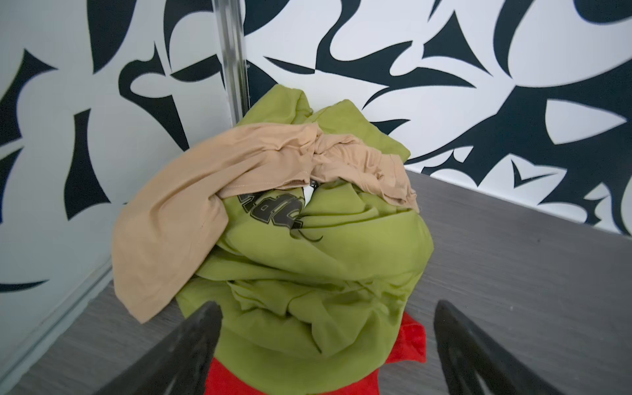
Q: To centre the beige cloth located at (170, 225) in the photo, should the beige cloth located at (170, 225) be slid right or left, as seen from the camera?
A: Right.
Q: Suppose the picture is rotated 270 degrees counterclockwise. Is the beige cloth located at (170, 225) then in the top or bottom half?
A: Top.
